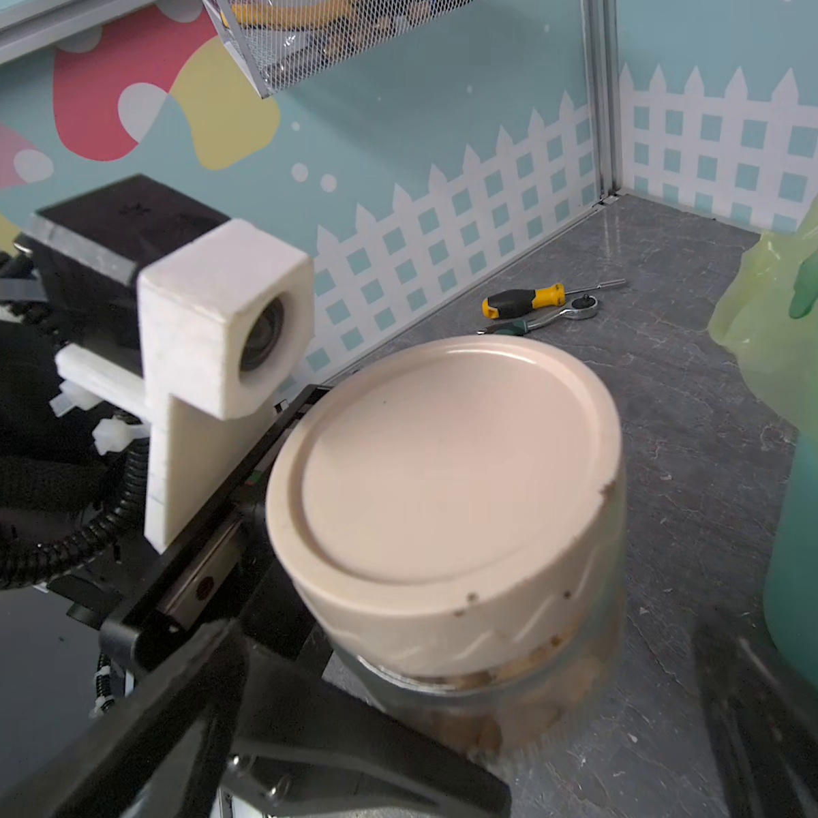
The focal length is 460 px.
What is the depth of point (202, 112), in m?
0.500
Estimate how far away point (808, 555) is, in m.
0.224
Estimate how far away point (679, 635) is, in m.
0.323
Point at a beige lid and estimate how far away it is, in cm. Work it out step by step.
Pixel: (448, 475)
Endpoints: (267, 518), (623, 495)
Size in pixels = √((623 − 267)² + (518 − 495)²) = 357 px
Actual size ≈ 7.3 cm
Depth = focal length × actual size ÷ size in pixels = 460 × 7.3 ÷ 357 = 9.4 cm
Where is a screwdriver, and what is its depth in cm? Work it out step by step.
Pixel: (517, 302)
Endpoints: (482, 309), (620, 286)
Size in pixels = √((620 − 482)² + (309 − 286)²) = 140 px
Actual size ≈ 18.3 cm
Depth = focal length × actual size ÷ size in pixels = 460 × 18.3 ÷ 140 = 60.1 cm
